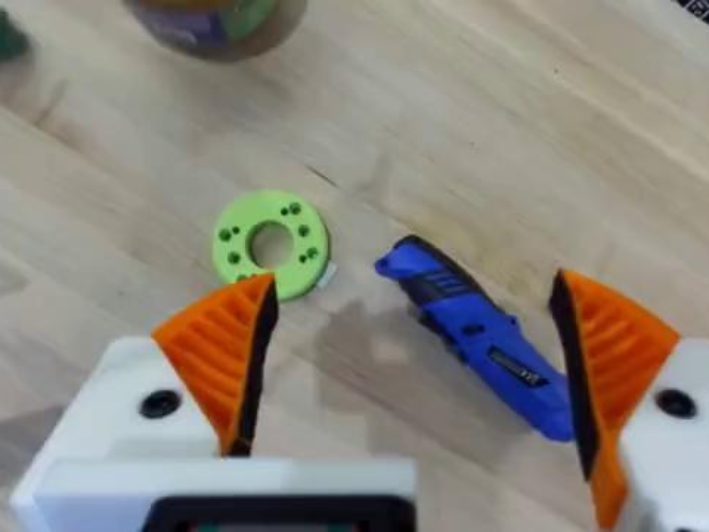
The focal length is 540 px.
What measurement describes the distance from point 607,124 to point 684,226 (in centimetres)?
11.5

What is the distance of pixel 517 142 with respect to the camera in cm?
46.3

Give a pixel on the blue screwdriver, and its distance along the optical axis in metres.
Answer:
[480, 343], 0.405 metres

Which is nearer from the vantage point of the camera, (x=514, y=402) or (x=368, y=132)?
(x=514, y=402)

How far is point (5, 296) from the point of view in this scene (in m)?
0.447

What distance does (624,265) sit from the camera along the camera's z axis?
0.454 metres

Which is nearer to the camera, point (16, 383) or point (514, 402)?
point (514, 402)

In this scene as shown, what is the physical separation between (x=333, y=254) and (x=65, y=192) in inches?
8.57

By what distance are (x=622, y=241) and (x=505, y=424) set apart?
0.622 ft

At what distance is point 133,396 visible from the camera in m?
0.161

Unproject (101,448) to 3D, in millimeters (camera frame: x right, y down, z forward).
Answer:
(-62, 45, 141)

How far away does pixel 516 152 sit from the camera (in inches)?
18.18

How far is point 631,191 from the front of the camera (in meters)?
0.460

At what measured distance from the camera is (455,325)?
1.345 ft

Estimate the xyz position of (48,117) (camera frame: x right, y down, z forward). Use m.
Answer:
(-0.245, -0.120, 0.459)

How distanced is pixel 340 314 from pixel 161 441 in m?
0.305

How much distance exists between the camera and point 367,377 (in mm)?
443
